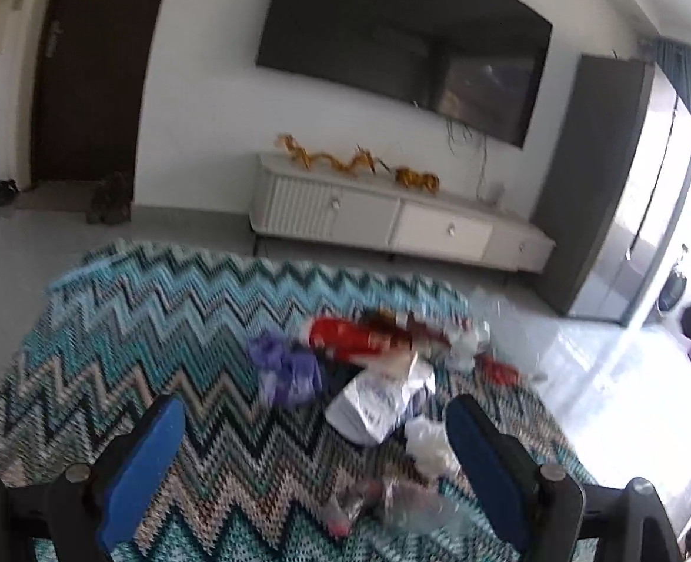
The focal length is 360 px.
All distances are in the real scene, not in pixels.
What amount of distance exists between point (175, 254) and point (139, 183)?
1368 mm

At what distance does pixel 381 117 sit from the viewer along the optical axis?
5.479ft

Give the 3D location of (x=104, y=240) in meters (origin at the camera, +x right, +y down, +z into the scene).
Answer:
(-1.070, -0.195, 1.351)

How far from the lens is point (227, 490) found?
216mm

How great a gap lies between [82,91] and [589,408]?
3.23 m

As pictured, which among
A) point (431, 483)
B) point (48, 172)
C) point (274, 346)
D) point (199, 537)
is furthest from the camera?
point (48, 172)

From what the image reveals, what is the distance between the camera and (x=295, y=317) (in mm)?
427

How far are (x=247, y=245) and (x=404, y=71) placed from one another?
3.711ft

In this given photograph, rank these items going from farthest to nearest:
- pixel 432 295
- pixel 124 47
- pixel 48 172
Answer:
pixel 48 172 > pixel 124 47 > pixel 432 295

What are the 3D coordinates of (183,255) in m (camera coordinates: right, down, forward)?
(-0.224, -0.038, 0.468)

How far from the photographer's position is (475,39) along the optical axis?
4.930ft

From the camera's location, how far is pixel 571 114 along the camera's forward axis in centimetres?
189.9

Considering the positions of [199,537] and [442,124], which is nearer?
[199,537]

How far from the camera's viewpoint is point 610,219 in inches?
65.59

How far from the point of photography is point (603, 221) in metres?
1.71

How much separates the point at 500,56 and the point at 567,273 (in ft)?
4.39

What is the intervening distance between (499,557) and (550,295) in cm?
222.9

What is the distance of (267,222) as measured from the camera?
1489 millimetres

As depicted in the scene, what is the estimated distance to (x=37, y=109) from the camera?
1.51 meters

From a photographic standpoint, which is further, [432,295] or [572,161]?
[572,161]

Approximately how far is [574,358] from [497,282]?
697mm

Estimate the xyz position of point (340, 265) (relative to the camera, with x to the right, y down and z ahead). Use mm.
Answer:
(-24, -70, 1665)

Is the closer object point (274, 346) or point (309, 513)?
point (309, 513)
